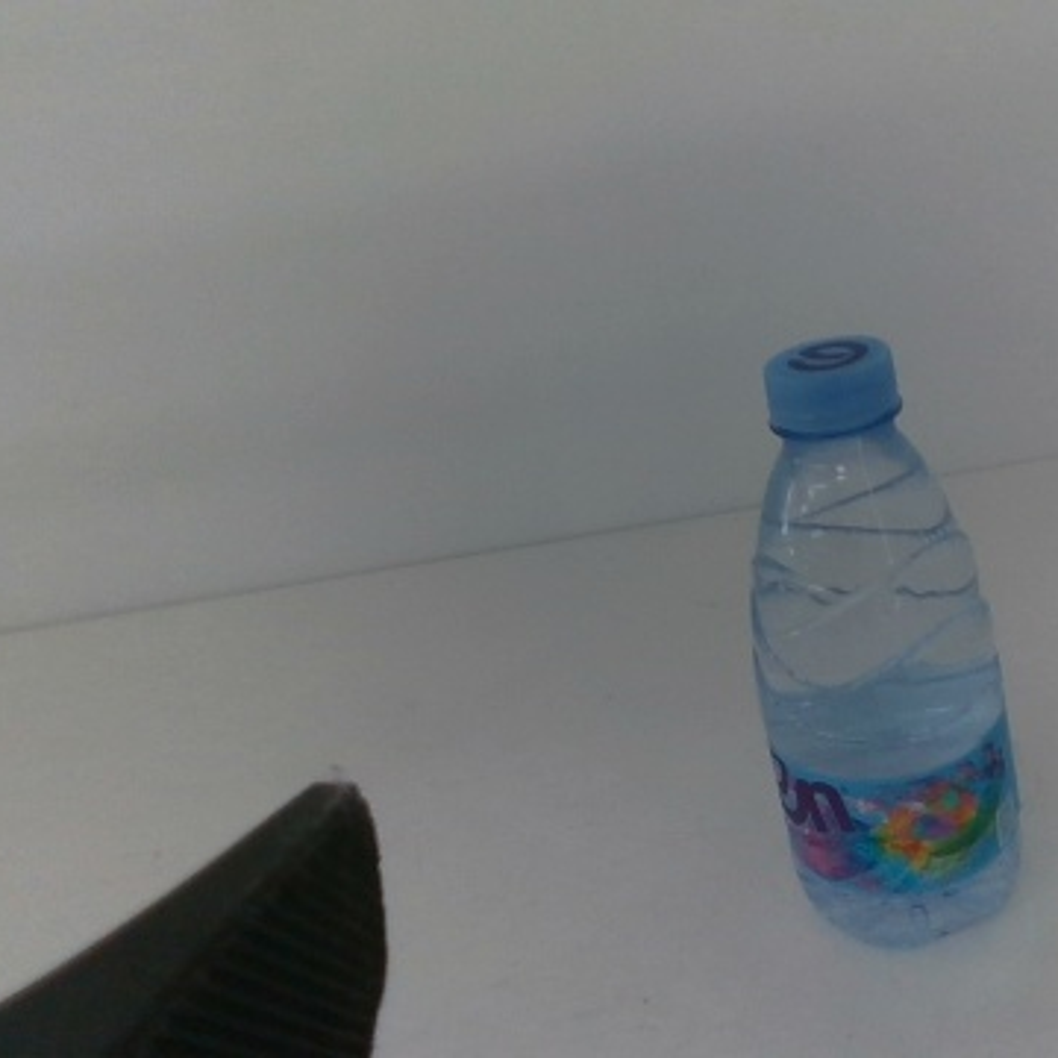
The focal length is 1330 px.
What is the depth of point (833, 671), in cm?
33.6
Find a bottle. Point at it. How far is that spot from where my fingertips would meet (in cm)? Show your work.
Where the fingertips would meet: at (788, 880), depth ≈ 11.9 cm
Bottle: at (874, 645), depth ≈ 33.2 cm
Ahead = object depth - fingertip depth = 33.2 - 11.9 = 21.3 cm
Right of the fingertips ≈ 3.3 cm
Down from the fingertips ≈ -0.2 cm
Total distance = √(ahead² + right² + down²) = √(21.3² + 3.3² + (-0.2)²) = 21.6 cm
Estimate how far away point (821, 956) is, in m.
0.373
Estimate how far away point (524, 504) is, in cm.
66.8
